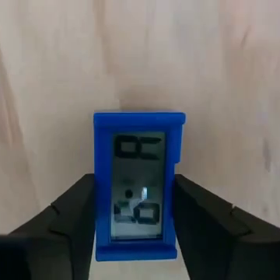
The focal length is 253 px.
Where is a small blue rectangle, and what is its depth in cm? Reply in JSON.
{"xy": [139, 185], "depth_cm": 10.0}
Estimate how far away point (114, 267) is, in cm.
12.3
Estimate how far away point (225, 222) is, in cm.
6.4
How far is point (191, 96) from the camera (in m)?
0.107
